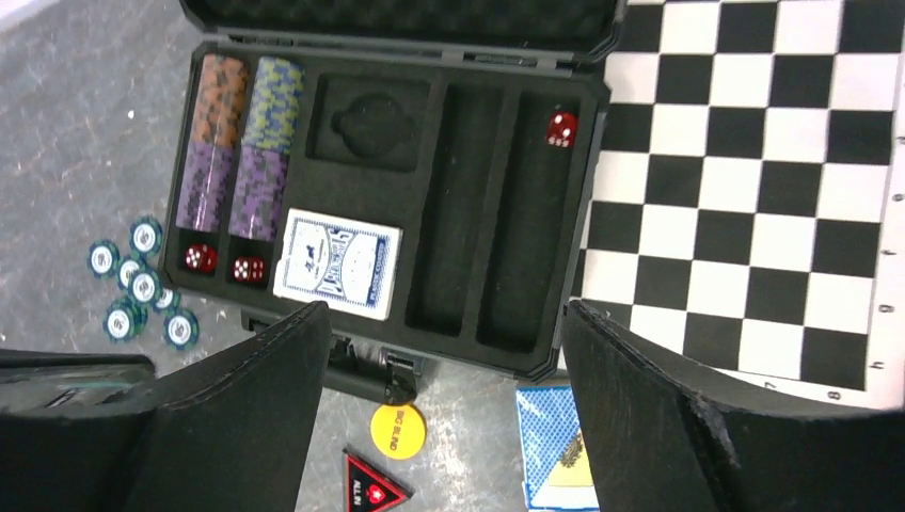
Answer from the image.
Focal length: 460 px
Should the jaws be shifted right to match up with the red-and-black triangle marker?
Answer: No
Is the separation between the case and the tool tip below 40 cm?
Answer: Yes
How much lateral travel brings the tool tip in line with the red die @ (x=564, y=123)?
Answer: Should be 7.8 cm right.
How far off are the gripper fingertips from the yellow button?
Answer: Around 26.5 cm, I'd say.
Along the tool's pointing axis, how far past the tip is the red die @ (x=564, y=123)?
Answer: Close to 18.5 cm.
Given the gripper's current pointing direction, how far ahead of the fingertips is the red-and-black triangle marker?
Answer: Something like 1.1 cm.
